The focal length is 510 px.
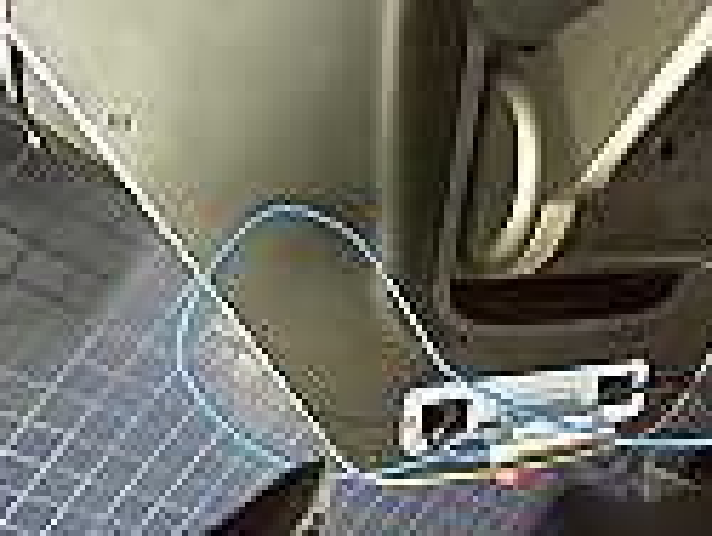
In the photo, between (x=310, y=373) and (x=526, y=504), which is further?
(x=526, y=504)

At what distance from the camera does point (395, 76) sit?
0.977 feet

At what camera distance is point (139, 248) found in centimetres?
60.4

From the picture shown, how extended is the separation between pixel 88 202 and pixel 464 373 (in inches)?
17.53

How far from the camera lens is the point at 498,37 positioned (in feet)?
1.119

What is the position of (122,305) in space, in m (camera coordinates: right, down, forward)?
(-0.273, 0.044, 0.621)

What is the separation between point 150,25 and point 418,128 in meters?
0.149

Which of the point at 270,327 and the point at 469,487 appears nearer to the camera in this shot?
the point at 270,327

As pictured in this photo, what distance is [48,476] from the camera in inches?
25.98

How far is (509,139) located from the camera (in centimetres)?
25.6

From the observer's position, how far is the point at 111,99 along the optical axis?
27.1 centimetres

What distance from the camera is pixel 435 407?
0.366m

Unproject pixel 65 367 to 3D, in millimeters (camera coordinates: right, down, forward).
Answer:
(-342, 118, 626)

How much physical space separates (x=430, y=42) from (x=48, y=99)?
202 mm

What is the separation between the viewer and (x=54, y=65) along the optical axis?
10.35 inches

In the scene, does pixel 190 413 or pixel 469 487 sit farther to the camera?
pixel 469 487

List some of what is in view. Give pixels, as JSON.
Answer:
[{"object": "blue cable", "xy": [287, 208]}]

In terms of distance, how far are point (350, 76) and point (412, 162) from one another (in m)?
0.060
